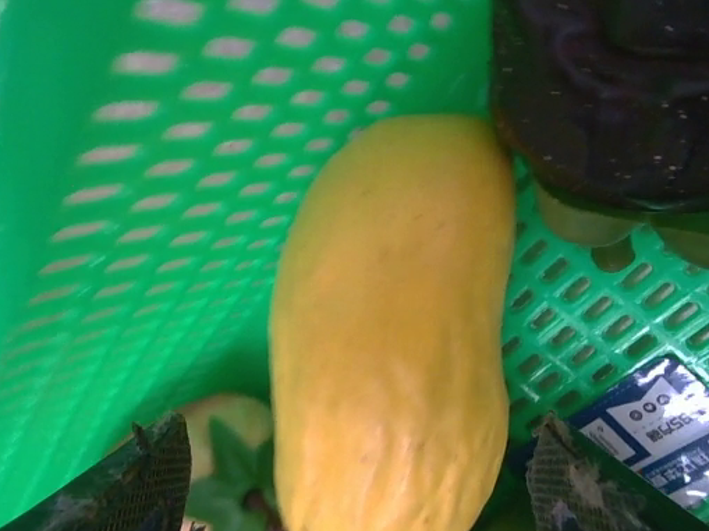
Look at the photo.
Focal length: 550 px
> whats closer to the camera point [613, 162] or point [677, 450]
point [613, 162]
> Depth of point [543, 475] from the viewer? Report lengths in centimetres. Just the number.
8.8
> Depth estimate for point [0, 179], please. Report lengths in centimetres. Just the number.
6.9
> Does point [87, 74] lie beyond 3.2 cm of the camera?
yep
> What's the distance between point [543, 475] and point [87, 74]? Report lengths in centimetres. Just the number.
8.7
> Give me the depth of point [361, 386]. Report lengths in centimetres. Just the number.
10.2
